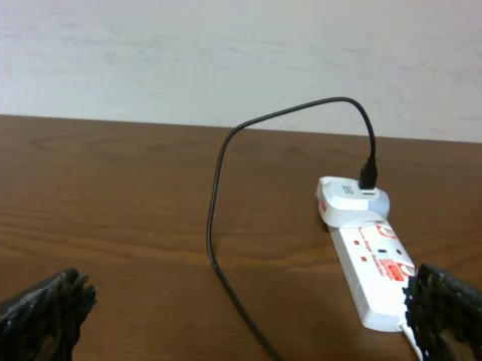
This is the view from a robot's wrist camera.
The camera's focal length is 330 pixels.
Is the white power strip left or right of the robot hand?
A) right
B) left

A

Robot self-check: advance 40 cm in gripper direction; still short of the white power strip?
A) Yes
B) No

B

